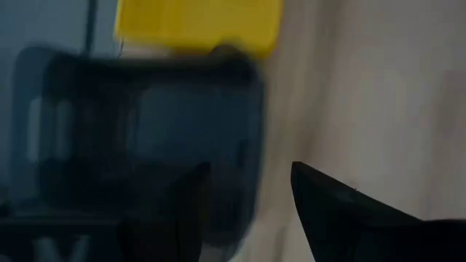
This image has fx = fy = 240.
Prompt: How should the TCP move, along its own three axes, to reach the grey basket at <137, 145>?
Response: 13.6 cm left, 6.3 cm down, 18.2 cm forward

